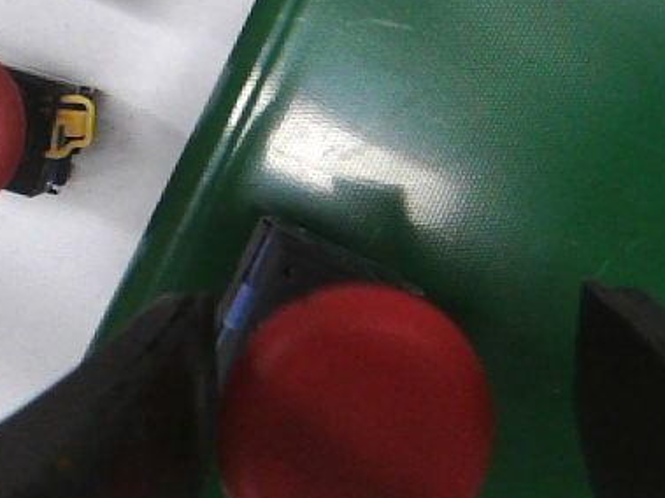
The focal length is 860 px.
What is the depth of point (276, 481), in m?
0.110
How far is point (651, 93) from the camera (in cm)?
20.3
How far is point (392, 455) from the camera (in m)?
0.112
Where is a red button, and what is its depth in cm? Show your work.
Location: (357, 423)
Endpoints: (221, 409), (491, 445)
Apparent size = sqrt((491 - 221)^2 + (445 - 409)^2) = 272 px
True size ≈ 3.6 cm
Distance from the camera = focal length * true size / apparent size = 860 * 3.6 / 272 = 11.4 cm
